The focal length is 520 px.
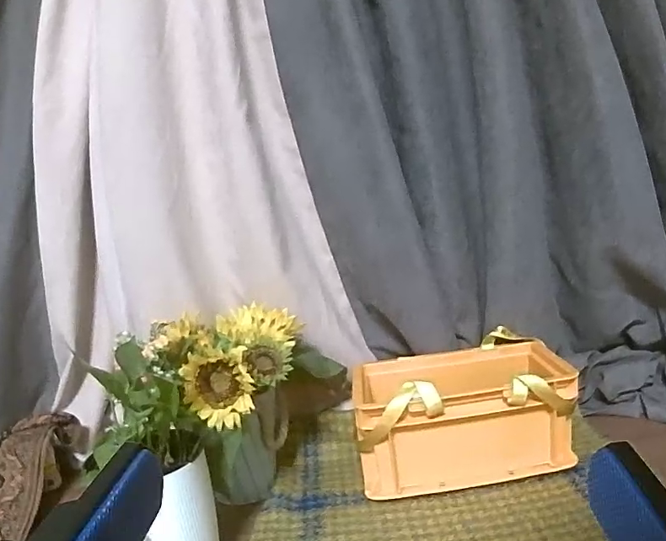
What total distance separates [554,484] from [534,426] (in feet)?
0.27

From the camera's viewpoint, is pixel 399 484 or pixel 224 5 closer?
pixel 399 484

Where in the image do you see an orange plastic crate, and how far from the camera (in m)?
(466, 430), 0.611 m

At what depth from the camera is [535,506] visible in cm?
54.2

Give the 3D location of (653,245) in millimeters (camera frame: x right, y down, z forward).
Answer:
(475, -43, 665)

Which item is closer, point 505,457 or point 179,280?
point 505,457

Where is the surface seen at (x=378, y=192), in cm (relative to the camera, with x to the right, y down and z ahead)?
(6.7, -11.5, 75.5)

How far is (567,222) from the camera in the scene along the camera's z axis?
0.77 meters

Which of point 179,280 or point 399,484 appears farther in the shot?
point 179,280

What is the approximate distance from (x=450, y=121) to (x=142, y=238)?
50.1 centimetres

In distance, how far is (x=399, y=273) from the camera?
0.77 metres

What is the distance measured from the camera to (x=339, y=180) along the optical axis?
2.563 ft

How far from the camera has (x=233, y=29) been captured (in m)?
0.76

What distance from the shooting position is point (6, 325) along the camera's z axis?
2.628 ft

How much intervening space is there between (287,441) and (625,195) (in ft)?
2.10

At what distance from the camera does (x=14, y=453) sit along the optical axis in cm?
68.8

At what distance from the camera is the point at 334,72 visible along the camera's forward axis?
2.434ft

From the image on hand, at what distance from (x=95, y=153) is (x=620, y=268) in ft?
2.79
